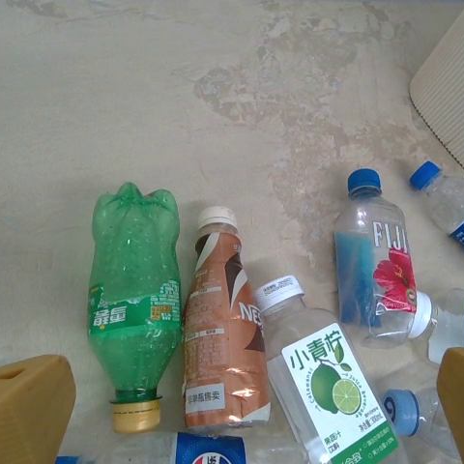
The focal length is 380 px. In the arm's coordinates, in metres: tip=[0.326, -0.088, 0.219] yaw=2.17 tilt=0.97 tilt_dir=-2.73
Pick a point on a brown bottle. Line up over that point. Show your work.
Brown bottle: pixel (225, 376)
Going straight down, the gripper lands at: (181, 401)
Error right in the image ≈ 0.023 m
Error up in the image ≈ 0.014 m
Image right, in the arm's axes = (cos(yaw), sin(yaw)) = (cos(2.17), sin(2.17)) = (-0.564, 0.826)
Image up, in the arm's axes = (-sin(yaw), cos(yaw)) = (-0.826, -0.564)
Move = error right · image right + error up · image up = 0.023 · (-0.564, 0.826) + 0.014 · (-0.826, -0.564) = (-0.025, 0.011) m
Target = tip + move = (0.326, -0.088) + (-0.025, 0.011) = (0.301, -0.077) m
Distance to move = √((-0.025)² + 0.011²) = 0.027 m
Already lined up (within 0.02 m)? 0.027 ≥ 0.02, so no
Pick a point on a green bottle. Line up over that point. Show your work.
Green bottle: pixel (134, 297)
Going straight down, the gripper lands at: (181, 401)
Error right in the image ≈ -0.036 m
Error up in the image ≈ 0.059 m
Image right, in the arm's axes = (cos(yaw), sin(yaw)) = (cos(2.17), sin(2.17)) = (-0.564, 0.826)
Image up, in the arm's axes = (-sin(yaw), cos(yaw)) = (-0.826, -0.564)
Move = error right · image right + error up · image up = -0.036 · (-0.564, 0.826) + 0.059 · (-0.826, -0.564) = (-0.028, -0.063) m
Target = tip + move = (0.326, -0.088) + (-0.028, -0.063) = (0.298, -0.151) m
Distance to move = √((-0.028)² + (-0.063)²) = 0.069 m
Already lined up (within 0.02 m)? 0.069 ≥ 0.02, so no
